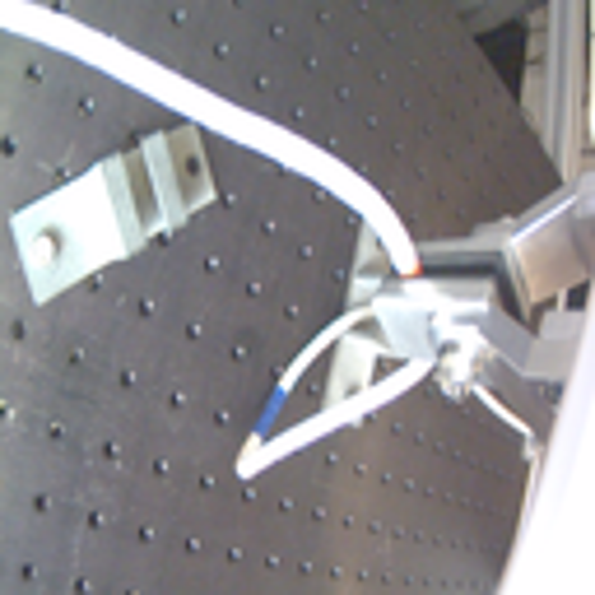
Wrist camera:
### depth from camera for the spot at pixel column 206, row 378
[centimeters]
Roughly 23.2 centimeters.

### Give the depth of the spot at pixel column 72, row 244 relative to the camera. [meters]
Roughly 0.189 meters.

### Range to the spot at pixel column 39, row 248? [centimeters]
Roughly 17.9 centimeters.

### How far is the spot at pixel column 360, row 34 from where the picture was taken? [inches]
Roughly 11.1 inches.

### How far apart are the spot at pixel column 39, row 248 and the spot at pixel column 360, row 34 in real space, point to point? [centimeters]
Roughly 20.4 centimeters.

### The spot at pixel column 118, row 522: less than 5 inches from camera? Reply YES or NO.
NO.

